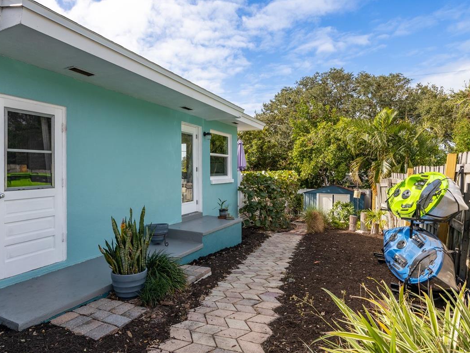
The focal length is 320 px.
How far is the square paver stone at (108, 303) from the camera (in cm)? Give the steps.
Endpoints: (90, 305), (123, 302)
Physical span ≈ 34.1 cm
Span in pixels = √((123 - 90)² + (305 - 302)²) = 33 px
Depth = focal length · physical span / span in pixels = 320 · 34.1 / 33 = 330.7 cm
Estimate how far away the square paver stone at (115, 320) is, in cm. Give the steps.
Endpoints: (103, 319), (132, 319)
Physical span ≈ 26.6 cm
Span in pixels = 132 - 103 = 29 px
Depth = focal length · physical span / span in pixels = 320 · 26.6 / 29 = 293.5 cm
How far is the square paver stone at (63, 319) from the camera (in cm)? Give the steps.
Endpoints: (52, 324), (75, 312)
Physical span ≈ 24.0 cm
Span in pixels = √((75 - 52)² + (324 - 312)²) = 26 px
Depth = focal length · physical span / span in pixels = 320 · 24.0 / 26 = 295.4 cm
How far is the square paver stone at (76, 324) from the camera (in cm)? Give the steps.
Endpoints: (60, 325), (92, 319)
Physical span ≈ 29.0 cm
Span in pixels = √((92 - 60)² + (325 - 319)²) = 33 px
Depth = focal length · physical span / span in pixels = 320 · 29.0 / 33 = 281.2 cm
